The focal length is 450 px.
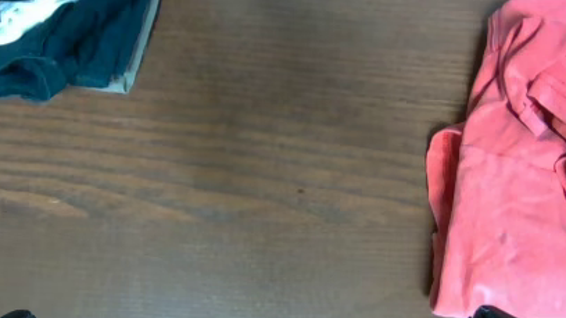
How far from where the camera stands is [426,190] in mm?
332

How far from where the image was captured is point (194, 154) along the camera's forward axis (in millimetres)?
320

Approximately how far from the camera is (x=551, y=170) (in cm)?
31.4

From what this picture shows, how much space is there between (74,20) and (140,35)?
69 mm

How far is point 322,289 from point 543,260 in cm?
14.2

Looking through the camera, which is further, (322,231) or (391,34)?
(391,34)

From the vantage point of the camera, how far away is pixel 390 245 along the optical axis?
319 mm

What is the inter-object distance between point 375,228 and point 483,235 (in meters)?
0.069

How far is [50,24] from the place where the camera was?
0.258 meters

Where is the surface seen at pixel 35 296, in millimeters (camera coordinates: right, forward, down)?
(-165, 286, 91)

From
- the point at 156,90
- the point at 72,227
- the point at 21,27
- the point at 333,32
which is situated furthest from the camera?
the point at 333,32

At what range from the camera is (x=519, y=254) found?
29.4 centimetres

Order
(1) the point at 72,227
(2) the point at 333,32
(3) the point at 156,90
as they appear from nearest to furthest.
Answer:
1. (1) the point at 72,227
2. (3) the point at 156,90
3. (2) the point at 333,32

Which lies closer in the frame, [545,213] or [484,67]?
[545,213]

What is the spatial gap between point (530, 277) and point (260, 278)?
173 millimetres

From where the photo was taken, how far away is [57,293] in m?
0.288

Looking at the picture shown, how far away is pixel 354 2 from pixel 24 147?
27.2 centimetres

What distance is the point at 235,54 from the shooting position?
0.341m

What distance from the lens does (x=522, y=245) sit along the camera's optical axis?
29.7 cm

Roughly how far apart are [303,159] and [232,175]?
52mm

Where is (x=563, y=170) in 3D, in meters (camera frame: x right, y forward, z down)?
(0.188, 0.312, 0.008)

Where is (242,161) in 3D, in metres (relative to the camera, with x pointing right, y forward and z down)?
(-0.030, 0.322, 0.002)

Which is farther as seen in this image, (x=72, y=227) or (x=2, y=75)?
(x=72, y=227)
